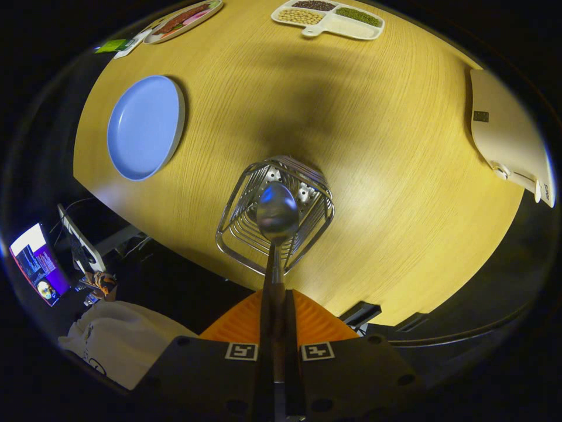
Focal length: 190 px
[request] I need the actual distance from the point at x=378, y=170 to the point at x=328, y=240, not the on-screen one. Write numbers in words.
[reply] one hundred nineteen millimetres
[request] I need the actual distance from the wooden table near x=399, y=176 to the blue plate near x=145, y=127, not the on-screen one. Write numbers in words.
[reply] three hundred eighty-three millimetres
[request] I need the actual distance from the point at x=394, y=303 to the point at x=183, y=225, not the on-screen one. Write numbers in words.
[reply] four hundred nine millimetres
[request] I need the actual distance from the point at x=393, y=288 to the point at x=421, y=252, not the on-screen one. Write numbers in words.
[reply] eighty-six millimetres
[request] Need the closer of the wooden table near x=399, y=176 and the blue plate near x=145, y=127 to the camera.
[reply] the wooden table
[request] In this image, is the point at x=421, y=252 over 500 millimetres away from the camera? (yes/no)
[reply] no
